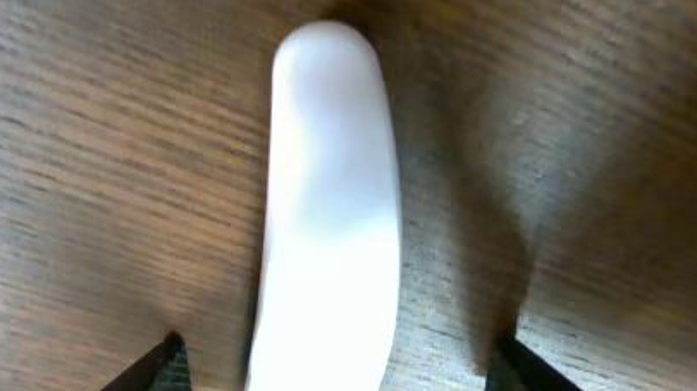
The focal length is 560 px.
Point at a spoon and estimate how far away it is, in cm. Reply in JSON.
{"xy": [327, 302], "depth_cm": 8.0}
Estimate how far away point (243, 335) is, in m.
0.09
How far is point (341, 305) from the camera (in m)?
0.08
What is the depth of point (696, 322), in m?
0.09
